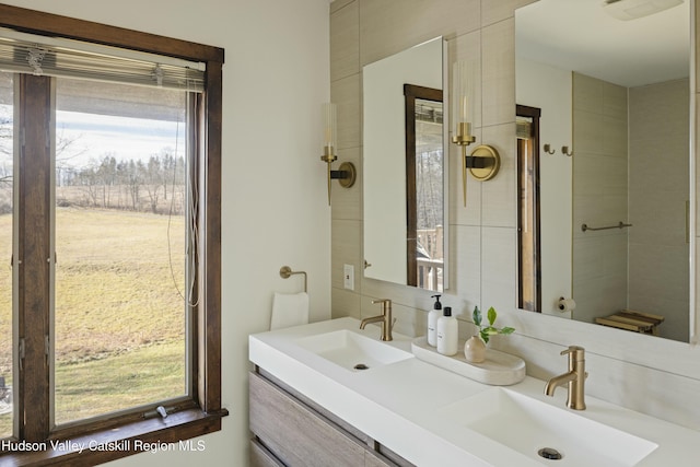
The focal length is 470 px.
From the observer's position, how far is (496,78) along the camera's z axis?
1.53 meters

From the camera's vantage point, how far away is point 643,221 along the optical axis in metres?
1.21

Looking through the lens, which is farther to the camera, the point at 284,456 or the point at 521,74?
the point at 284,456

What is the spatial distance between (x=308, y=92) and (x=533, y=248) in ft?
4.24

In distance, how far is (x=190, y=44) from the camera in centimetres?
187

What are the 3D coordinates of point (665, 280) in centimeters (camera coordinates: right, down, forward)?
(79, 12, 118)

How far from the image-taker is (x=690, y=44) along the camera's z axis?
112 cm

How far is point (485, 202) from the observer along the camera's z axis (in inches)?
62.2

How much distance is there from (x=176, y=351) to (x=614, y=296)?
1631 mm

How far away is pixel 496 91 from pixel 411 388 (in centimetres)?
97

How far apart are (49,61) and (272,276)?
1.15 metres

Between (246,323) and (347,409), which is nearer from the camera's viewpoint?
(347,409)

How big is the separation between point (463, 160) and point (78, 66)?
1380 millimetres

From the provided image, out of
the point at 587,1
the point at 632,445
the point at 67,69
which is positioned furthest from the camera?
the point at 67,69

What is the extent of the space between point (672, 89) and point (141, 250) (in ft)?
5.94

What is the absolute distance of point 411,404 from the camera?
48.5 inches

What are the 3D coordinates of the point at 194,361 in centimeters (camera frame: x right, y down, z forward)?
(-67, 55, 201)

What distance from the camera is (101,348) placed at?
1.79 metres

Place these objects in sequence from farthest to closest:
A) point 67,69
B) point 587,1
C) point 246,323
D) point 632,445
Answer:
point 246,323, point 67,69, point 587,1, point 632,445

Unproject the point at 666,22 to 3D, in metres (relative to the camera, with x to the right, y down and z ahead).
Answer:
(0.77, -0.52, 1.15)

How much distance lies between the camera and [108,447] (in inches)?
67.1

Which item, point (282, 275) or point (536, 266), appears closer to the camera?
point (536, 266)

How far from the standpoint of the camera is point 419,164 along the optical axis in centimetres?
180
